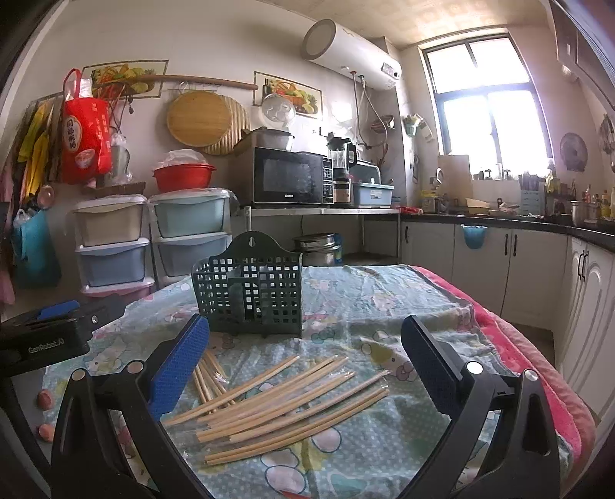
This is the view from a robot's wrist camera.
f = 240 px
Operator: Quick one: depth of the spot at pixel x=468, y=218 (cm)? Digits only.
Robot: 122
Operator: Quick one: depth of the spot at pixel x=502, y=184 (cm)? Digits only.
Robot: 136
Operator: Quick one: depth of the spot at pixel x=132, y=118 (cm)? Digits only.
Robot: 85
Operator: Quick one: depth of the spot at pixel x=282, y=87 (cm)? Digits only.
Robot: 136
